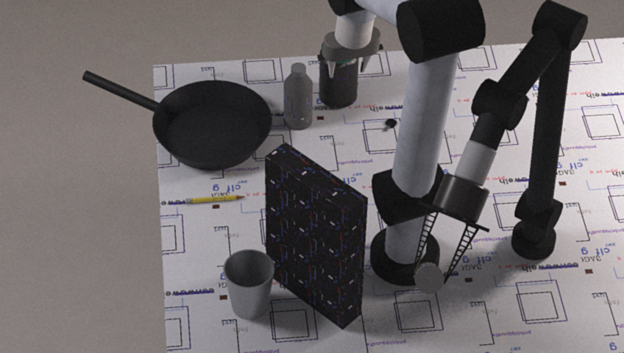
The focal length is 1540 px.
the cup located at (249, 282) camera depth = 281 cm.
the pan located at (204, 120) camera depth = 314 cm.
the box located at (315, 234) camera depth = 266 cm.
the bottle located at (429, 278) camera depth = 241 cm.
point (315, 48) camera depth = 454 cm.
point (482, 93) camera depth = 244 cm.
point (326, 204) distance from lens = 258 cm.
